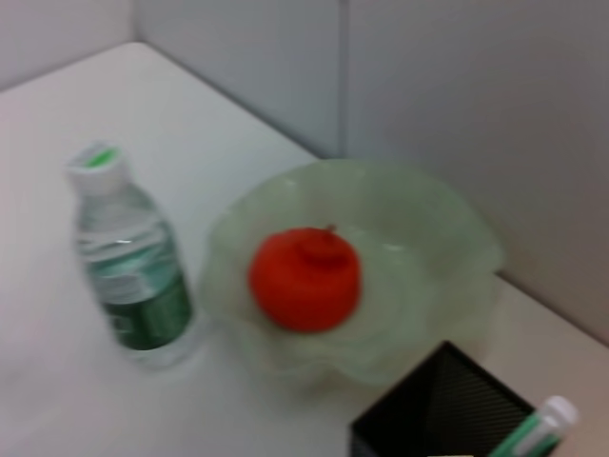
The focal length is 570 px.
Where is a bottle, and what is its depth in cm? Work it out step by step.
Location: (129, 266)
Edges: (84, 274), (173, 235)
Size in the image = sqrt((173 - 84)^2 + (274 - 235)^2) = 97 px
Real size ≈ 5.8 cm
Distance from the camera = focal length * real size / size in the image = 570 * 5.8 / 97 = 34.1 cm
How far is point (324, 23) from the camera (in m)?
0.493
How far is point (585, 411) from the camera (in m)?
0.387
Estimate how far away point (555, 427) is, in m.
0.256
